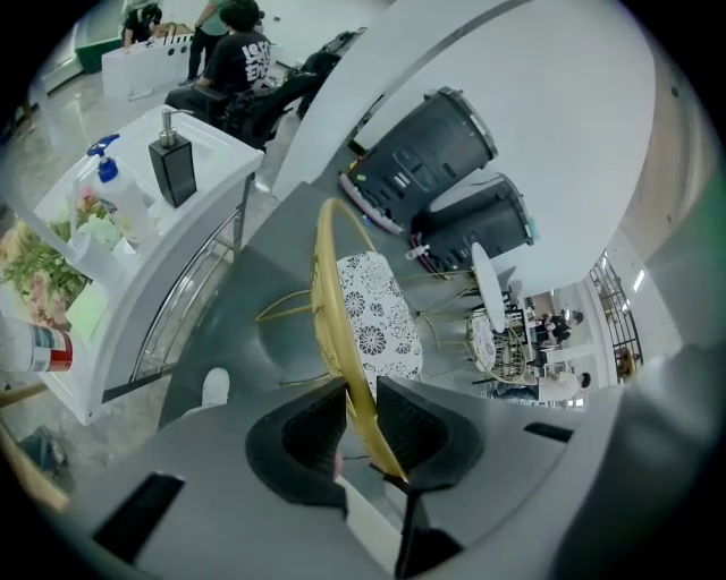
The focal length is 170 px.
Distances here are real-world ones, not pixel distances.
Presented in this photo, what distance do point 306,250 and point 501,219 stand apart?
4.756 ft

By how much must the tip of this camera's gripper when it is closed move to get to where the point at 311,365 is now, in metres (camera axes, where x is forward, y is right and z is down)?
(0.641, -0.246, 0.300)

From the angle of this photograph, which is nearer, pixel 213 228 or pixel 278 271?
pixel 213 228

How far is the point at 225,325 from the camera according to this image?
23.19 inches

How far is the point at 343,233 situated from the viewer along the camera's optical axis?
1.130 meters

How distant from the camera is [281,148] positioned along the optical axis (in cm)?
134.2

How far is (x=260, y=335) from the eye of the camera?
66.2 cm

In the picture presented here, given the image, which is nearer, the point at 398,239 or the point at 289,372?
the point at 289,372

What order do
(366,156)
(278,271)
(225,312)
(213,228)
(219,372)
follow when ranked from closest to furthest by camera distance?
(213,228) < (219,372) < (225,312) < (278,271) < (366,156)

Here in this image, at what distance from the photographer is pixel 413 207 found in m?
1.212

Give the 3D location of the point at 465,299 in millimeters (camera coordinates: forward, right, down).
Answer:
(2212, 1463, 132)

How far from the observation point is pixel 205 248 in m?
0.407

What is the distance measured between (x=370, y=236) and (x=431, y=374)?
1275 millimetres

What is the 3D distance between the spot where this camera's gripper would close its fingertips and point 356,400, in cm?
2.4

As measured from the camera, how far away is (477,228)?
3.980ft

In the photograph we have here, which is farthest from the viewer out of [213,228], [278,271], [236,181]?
[278,271]

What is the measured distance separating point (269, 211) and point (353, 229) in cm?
64.9

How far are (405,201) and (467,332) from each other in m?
1.004

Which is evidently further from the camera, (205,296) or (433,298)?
(433,298)

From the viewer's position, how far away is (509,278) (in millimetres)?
1653

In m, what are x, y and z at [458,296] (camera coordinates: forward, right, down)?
(2.049, 1.251, 0.076)

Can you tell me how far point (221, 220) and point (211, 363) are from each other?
0.535 meters

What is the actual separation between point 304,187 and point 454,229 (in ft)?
4.048

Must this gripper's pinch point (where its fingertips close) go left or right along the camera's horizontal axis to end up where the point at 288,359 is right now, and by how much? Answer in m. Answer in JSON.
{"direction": "left", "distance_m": 0.335}

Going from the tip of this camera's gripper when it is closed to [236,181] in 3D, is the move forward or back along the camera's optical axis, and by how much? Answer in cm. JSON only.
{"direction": "forward", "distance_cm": 21.8}

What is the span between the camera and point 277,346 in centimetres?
69.2

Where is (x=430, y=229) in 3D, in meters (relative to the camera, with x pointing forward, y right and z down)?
(1.512, 0.647, -0.580)
